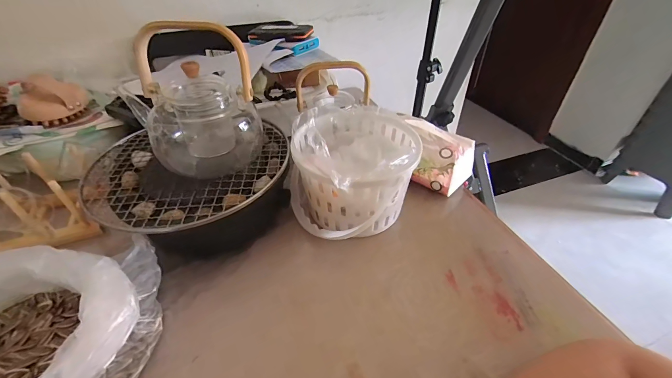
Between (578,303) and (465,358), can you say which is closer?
(465,358)

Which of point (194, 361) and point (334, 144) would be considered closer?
point (194, 361)

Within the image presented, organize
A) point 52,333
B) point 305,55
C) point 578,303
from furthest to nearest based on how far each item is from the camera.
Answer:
1. point 305,55
2. point 578,303
3. point 52,333

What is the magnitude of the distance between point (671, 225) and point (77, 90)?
7.041ft

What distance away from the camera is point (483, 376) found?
1.005 ft

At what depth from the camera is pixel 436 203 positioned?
511mm

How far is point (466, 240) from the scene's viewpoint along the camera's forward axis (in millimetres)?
443

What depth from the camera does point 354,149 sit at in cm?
44.2

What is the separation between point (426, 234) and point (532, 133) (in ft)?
6.491

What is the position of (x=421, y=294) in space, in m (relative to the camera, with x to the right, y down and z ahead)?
(0.105, 0.130, 0.376)

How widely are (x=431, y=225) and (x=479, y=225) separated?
7.0 centimetres

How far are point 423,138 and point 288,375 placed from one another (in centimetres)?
38.4

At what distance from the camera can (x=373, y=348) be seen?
0.323 meters

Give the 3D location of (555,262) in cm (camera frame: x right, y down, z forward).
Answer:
(107.1, 35.8, 148.9)

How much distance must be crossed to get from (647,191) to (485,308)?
1.647 metres

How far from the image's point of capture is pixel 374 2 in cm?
84.2

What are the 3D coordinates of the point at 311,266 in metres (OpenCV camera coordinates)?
(-0.032, 0.101, 0.400)

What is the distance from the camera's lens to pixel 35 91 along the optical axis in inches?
20.45

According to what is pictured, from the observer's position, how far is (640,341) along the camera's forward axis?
1.283 metres

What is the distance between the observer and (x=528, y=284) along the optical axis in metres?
0.380

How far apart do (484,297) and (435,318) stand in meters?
0.070

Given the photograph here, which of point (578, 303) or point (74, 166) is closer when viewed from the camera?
point (578, 303)

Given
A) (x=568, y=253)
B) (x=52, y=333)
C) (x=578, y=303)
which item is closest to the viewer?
(x=52, y=333)
